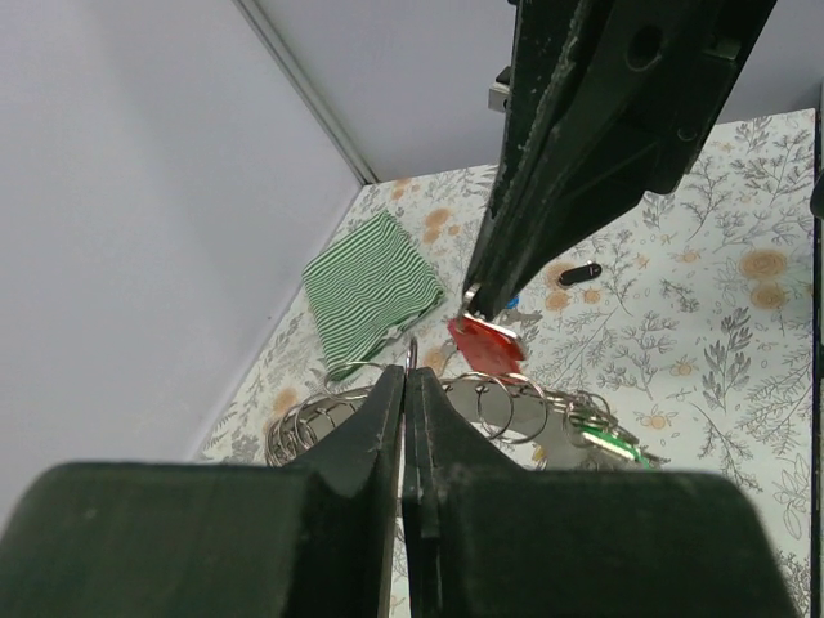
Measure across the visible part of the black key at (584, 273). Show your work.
Actual size ≈ 5.0 cm
Opposite edges: (558, 281), (601, 268)
Size in the image = sqrt((601 - 558)^2 + (281 - 268)^2) = 45 px
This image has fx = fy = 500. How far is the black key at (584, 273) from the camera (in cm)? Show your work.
Depth = focal length * actual size / size in the image = 500 * 5.0 / 45 = 55.6 cm
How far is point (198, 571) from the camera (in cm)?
2.9
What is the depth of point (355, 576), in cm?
5.5
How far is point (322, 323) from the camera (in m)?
0.76
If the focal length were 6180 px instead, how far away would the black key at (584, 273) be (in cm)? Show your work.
Depth = focal length * actual size / size in the image = 6180 * 5.0 / 45 = 686.7 cm
